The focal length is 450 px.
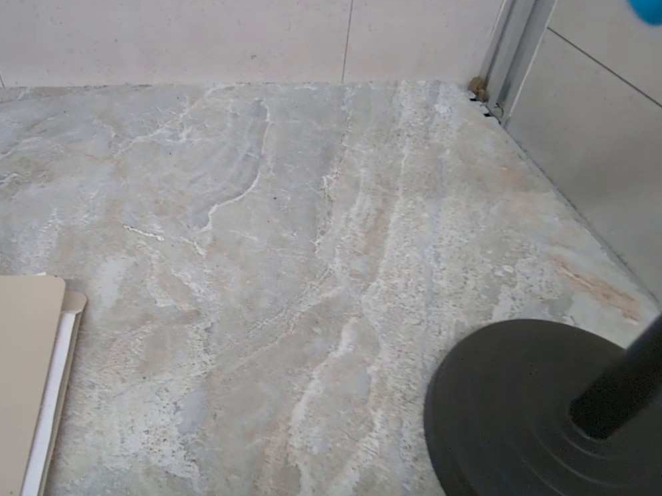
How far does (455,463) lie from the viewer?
16.2cm

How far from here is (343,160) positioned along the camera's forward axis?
0.343 metres

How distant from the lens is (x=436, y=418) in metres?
0.176

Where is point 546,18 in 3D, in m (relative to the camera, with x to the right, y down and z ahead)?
(0.157, -0.155, 0.376)

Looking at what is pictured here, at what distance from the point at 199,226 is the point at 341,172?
113 millimetres

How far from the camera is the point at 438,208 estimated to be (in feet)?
1.025

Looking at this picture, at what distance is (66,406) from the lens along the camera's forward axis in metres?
0.175

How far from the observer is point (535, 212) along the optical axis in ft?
1.066

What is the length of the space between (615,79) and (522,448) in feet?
0.828

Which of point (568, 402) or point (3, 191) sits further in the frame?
point (3, 191)

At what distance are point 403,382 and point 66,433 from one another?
0.480 ft

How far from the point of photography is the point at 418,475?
0.171 m

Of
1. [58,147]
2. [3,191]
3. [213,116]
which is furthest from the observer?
[213,116]

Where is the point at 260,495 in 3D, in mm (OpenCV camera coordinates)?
(-27, 89, 158)

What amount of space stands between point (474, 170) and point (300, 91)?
0.168 metres

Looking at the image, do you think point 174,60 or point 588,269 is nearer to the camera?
point 588,269

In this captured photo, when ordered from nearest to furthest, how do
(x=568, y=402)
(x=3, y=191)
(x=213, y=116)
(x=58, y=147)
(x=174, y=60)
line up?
(x=568, y=402) → (x=3, y=191) → (x=58, y=147) → (x=213, y=116) → (x=174, y=60)

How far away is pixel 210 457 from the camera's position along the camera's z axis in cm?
16.6

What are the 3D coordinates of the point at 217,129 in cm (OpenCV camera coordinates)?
(-9.2, -8.5, 35.9)

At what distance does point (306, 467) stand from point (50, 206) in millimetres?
221

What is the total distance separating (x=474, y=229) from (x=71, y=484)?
10.11 inches

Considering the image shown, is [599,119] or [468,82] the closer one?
[599,119]

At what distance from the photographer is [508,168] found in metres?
0.364
